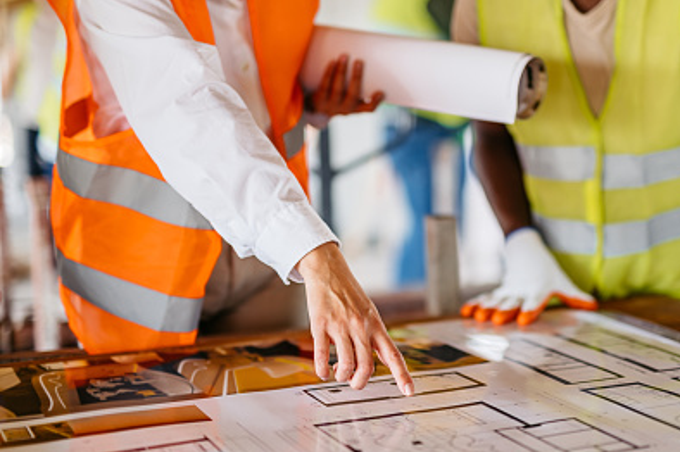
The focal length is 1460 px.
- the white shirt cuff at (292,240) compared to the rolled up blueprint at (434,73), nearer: The white shirt cuff.
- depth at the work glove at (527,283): 7.6 ft.
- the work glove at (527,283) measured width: 0.4 ft.
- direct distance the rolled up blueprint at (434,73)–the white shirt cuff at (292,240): 1.8 ft.
